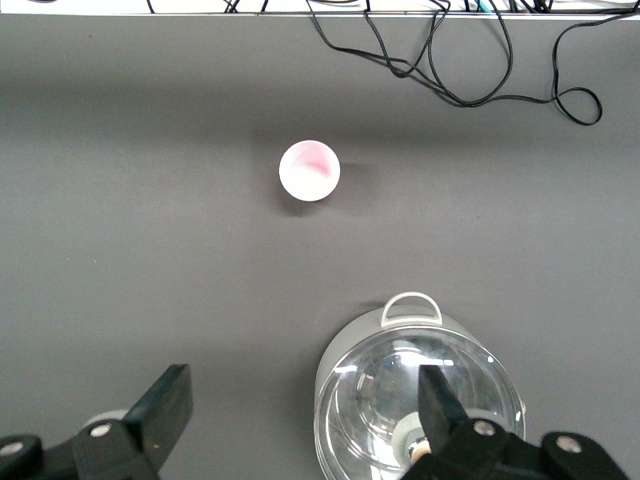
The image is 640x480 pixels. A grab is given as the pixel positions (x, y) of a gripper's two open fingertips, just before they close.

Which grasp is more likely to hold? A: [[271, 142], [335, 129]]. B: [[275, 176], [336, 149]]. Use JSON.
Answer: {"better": "B", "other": "slips"}

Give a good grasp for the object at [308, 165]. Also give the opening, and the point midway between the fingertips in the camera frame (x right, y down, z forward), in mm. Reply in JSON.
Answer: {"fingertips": [[281, 187], [342, 167]], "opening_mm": 90, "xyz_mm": [-16, -90, 548]}

